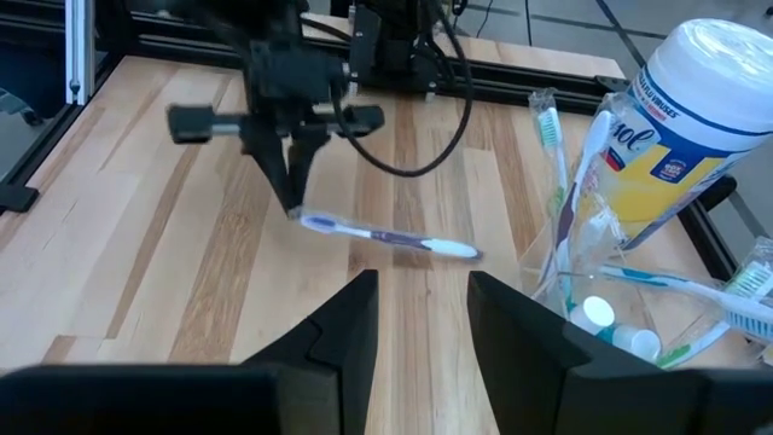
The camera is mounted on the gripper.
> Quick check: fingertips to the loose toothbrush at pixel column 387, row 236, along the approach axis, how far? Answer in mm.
Looks like 271 mm.
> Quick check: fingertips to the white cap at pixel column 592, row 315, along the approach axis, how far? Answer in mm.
Looks like 135 mm.
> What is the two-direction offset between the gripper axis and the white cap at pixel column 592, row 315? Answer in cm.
To center the white cap at pixel column 592, row 315 on the tool axis, the gripper moves 13.4 cm right and 10.3 cm down.
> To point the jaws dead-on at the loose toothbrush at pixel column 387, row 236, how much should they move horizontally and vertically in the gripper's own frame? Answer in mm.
The sideways and vertical offset from the gripper's axis to the loose toothbrush at pixel column 387, row 236 is 9 mm left and 101 mm down.
